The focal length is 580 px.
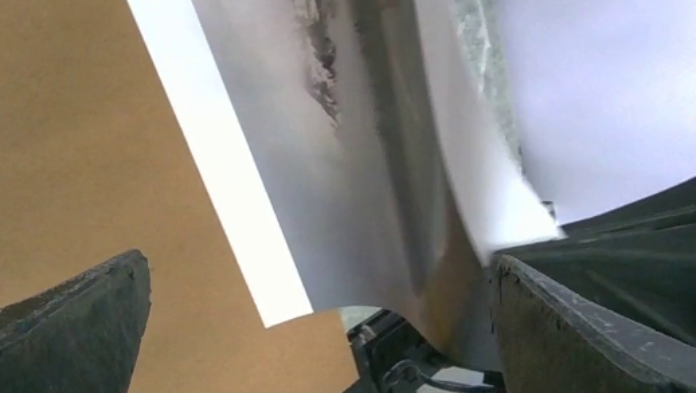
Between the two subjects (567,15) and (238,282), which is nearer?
(238,282)

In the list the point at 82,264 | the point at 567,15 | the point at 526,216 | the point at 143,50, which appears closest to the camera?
the point at 526,216

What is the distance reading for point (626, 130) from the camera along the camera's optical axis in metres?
0.683

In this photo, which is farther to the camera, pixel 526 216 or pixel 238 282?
pixel 238 282

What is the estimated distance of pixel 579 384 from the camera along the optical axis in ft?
0.307

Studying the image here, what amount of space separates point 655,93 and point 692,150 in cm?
7.6

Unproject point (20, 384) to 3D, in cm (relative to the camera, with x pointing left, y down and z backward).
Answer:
(5.1, 2.9, -8.9)

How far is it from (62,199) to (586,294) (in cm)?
28.1

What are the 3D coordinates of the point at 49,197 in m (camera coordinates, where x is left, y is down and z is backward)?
(0.170, 0.001, -0.325)

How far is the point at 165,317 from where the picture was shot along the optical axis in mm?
376

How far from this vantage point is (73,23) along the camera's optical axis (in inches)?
13.27

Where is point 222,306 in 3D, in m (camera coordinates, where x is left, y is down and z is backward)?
(0.088, 0.077, -0.406)

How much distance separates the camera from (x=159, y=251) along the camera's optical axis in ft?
1.227

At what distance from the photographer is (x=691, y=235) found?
18.0 cm

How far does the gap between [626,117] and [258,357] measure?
51.1 centimetres

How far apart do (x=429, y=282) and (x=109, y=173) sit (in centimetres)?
21.1

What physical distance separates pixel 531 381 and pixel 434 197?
0.372 feet

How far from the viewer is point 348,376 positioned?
1.616 ft

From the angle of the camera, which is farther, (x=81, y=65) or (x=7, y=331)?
(x=81, y=65)

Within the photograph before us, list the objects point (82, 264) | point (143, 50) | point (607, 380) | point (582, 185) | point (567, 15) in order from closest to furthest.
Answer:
point (607, 380), point (82, 264), point (143, 50), point (567, 15), point (582, 185)

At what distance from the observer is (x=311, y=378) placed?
0.462 meters

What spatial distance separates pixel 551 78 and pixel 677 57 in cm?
14.5

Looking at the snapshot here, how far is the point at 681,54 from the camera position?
61.8cm
